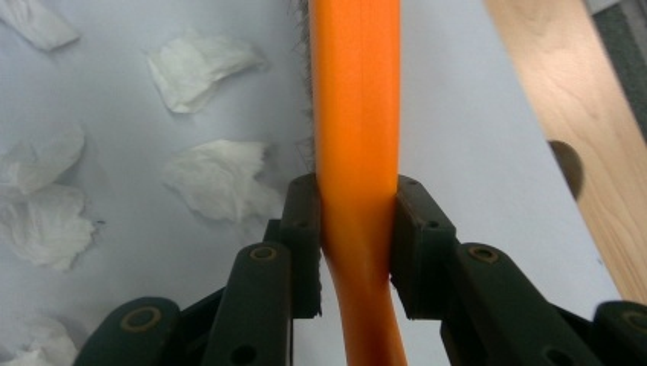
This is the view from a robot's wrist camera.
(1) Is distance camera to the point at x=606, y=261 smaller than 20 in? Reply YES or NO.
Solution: YES
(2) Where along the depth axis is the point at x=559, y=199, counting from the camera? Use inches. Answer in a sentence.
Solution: The point at x=559, y=199 lies at roughly 8.0 in from the camera.
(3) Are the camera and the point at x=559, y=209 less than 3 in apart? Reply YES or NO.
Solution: NO
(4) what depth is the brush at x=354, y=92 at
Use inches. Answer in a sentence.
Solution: The z-distance from the camera to the brush at x=354, y=92 is 3.2 in.
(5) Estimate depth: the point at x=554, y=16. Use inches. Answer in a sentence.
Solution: By my estimate, the point at x=554, y=16 is 8.9 in from the camera.
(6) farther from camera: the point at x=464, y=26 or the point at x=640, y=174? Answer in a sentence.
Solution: Given the point at x=464, y=26 and the point at x=640, y=174, the farther one from the lens is the point at x=640, y=174.
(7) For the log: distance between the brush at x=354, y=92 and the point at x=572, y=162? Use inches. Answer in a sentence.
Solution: A straight line from the brush at x=354, y=92 to the point at x=572, y=162 would be 8.6 in long.
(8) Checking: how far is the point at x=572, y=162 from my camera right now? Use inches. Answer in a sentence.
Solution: Looking through the camera, the point at x=572, y=162 is about 8.9 in away.
